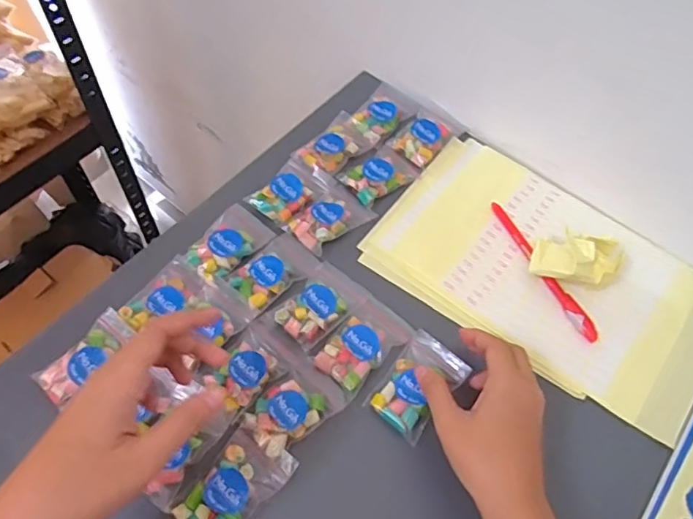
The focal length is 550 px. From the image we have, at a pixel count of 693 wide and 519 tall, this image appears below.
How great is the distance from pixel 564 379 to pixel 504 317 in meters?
0.07

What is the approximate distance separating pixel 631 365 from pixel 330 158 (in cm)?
31.4

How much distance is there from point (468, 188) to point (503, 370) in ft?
0.71

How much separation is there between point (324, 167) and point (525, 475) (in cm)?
31.8

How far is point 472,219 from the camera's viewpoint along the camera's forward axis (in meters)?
0.51

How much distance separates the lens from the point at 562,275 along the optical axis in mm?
450

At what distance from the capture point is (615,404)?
0.43 meters

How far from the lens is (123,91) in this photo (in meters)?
1.21

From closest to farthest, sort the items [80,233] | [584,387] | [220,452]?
[220,452] < [584,387] < [80,233]

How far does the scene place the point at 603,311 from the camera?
1.554ft

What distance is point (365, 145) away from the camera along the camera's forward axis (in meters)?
0.54

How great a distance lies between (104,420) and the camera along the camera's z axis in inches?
10.17

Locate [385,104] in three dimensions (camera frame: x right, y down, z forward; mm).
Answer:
(40, -160, 565)

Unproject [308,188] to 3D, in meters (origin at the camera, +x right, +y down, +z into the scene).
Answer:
(-0.036, -0.066, 0.510)

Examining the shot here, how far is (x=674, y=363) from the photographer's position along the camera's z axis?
1.490ft

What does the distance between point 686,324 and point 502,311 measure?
0.16 meters

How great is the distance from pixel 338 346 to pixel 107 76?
1010 millimetres

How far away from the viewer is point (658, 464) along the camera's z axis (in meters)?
0.41

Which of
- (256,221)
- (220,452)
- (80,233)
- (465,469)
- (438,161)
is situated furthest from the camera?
(80,233)

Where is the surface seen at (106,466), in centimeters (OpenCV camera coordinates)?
(-11.3, 9.8, 25.4)

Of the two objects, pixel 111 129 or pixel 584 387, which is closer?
pixel 584 387

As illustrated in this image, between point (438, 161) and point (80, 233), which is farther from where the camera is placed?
point (80, 233)
